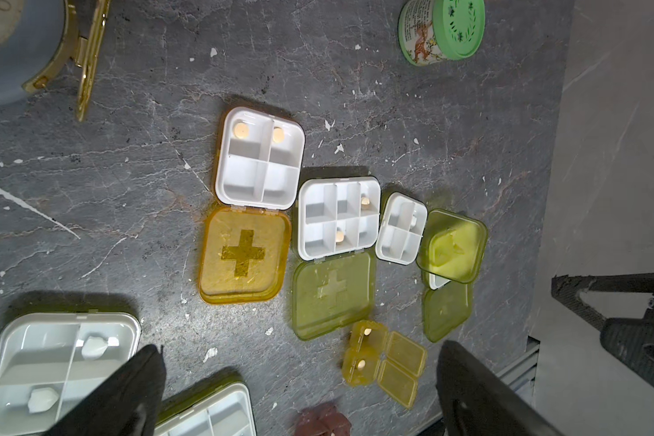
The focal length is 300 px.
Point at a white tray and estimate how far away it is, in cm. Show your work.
Location: (258, 172)
Edge pixels: (219, 153), (300, 165)
Apparent size = √((300 - 219)² + (165 - 153)²) = 82 px
Real size ≈ 6.4 cm
Depth = focal length · real size / apparent size = 300 · 6.4 / 82 = 23.4 cm
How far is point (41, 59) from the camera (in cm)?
14.6
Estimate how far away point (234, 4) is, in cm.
21.3
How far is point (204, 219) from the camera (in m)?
0.221
